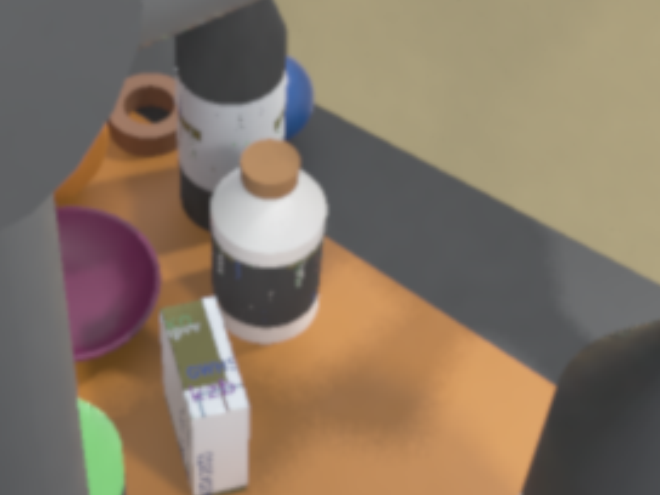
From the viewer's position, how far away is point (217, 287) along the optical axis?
847 mm

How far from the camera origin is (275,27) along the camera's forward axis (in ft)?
2.612

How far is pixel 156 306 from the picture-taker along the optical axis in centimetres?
87.3

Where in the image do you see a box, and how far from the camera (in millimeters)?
(205, 399), 738 millimeters

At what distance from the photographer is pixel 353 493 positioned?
811 mm

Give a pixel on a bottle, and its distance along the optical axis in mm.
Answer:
(268, 243), 792 mm

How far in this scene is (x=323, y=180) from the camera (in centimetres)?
93.6

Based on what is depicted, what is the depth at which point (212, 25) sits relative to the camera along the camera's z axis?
30.70 inches
